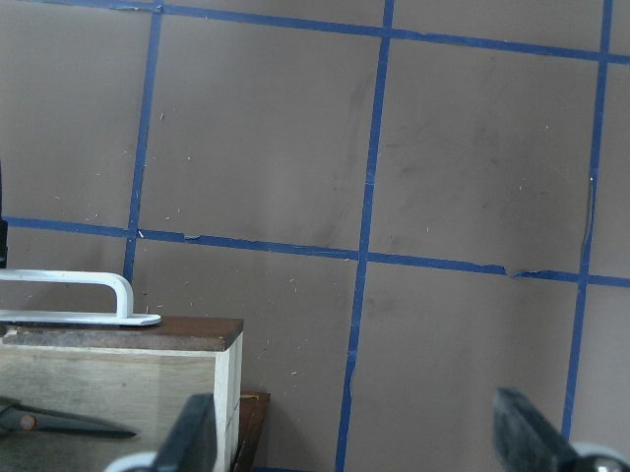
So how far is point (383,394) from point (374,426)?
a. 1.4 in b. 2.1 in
a

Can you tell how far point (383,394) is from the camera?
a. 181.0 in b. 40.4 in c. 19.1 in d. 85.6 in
c

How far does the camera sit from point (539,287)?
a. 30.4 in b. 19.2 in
b

